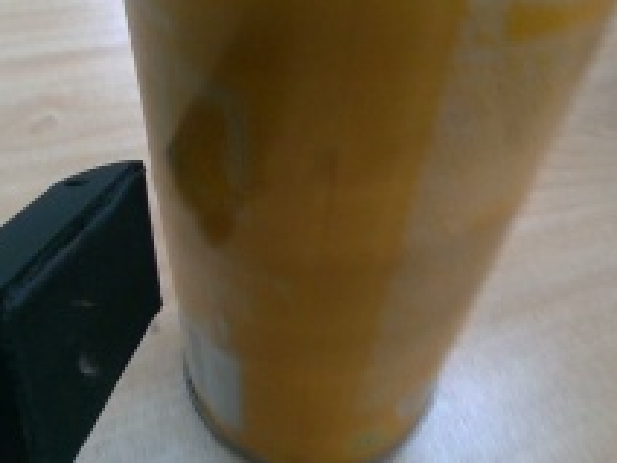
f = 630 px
Kindly provide the distance between the surface at (x=289, y=254) and the upright yellow can located at (x=365, y=120). Answer: 2.6 centimeters
What is the true 3D distance from the surface at (x=222, y=74) to the surface at (x=388, y=394)? Answer: 7.8 centimeters
What's the range from the camera to the upright yellow can located at (x=365, y=120)? Answer: 7.3 centimeters
